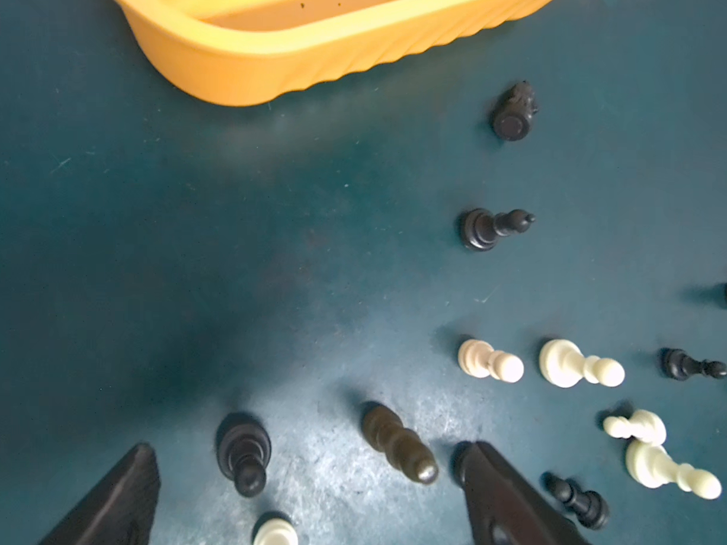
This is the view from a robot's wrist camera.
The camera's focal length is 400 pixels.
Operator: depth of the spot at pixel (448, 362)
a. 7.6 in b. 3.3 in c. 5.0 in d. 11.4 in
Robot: a.
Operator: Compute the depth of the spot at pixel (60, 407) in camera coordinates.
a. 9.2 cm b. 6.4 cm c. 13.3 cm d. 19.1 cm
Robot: c.
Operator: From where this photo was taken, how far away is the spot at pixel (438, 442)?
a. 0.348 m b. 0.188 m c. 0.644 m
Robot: b.
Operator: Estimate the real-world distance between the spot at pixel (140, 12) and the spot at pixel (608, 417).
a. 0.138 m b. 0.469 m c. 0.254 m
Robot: c.
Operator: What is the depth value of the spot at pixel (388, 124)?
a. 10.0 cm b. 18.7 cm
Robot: b.
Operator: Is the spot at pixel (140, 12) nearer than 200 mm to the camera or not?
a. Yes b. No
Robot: a.
